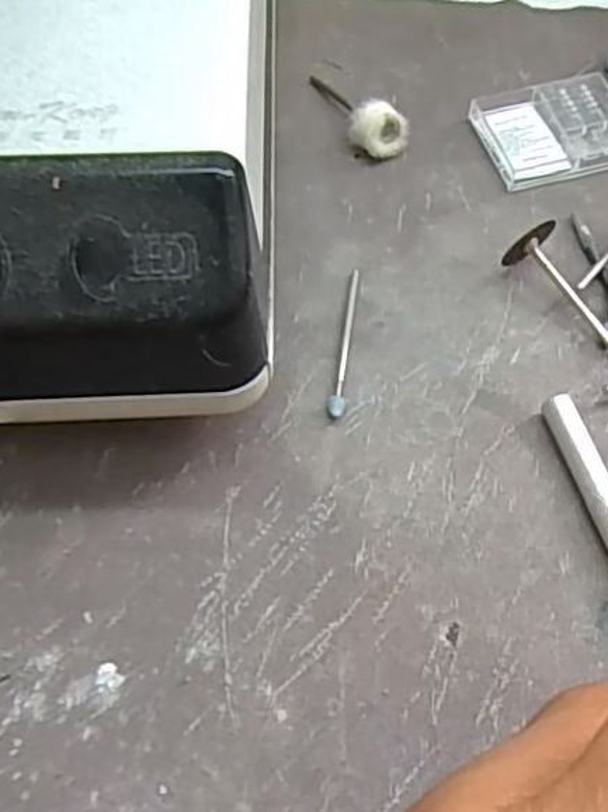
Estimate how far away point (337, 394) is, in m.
0.21
